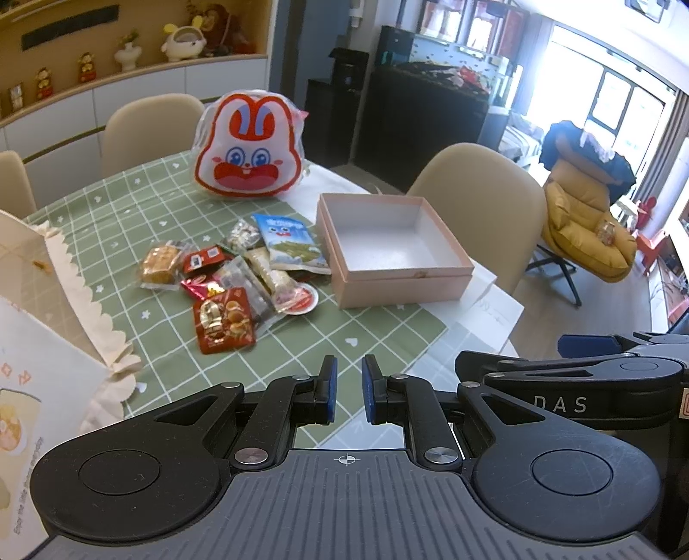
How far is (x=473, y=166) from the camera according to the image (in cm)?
81.1

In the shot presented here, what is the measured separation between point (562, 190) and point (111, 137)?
2.383 m

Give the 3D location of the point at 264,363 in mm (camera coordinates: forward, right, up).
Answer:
(362, -95, -92)

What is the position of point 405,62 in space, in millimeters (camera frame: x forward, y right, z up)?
(2005, 457, 1692)

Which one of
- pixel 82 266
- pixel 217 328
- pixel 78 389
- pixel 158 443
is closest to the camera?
pixel 158 443

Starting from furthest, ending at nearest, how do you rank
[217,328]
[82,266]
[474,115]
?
1. [474,115]
2. [82,266]
3. [217,328]

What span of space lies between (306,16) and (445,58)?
5.154ft

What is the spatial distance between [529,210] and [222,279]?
0.736 m

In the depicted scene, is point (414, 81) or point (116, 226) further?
point (414, 81)

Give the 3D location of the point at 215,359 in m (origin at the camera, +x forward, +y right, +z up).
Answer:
(0.351, -0.153, -0.088)

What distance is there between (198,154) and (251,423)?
58.5 cm

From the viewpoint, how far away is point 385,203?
1.864 feet

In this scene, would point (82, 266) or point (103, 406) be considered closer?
point (103, 406)

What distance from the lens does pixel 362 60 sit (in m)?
2.029

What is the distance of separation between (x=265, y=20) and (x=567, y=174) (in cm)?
208.5

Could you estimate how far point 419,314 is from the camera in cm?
45.9

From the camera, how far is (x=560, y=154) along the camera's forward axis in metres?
1.762

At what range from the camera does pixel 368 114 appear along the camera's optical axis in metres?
2.358

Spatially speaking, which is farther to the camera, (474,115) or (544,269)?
(544,269)

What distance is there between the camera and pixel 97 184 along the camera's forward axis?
524 mm

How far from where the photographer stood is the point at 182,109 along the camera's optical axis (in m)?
0.883

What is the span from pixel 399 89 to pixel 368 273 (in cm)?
219.0

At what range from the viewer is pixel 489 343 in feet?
1.441
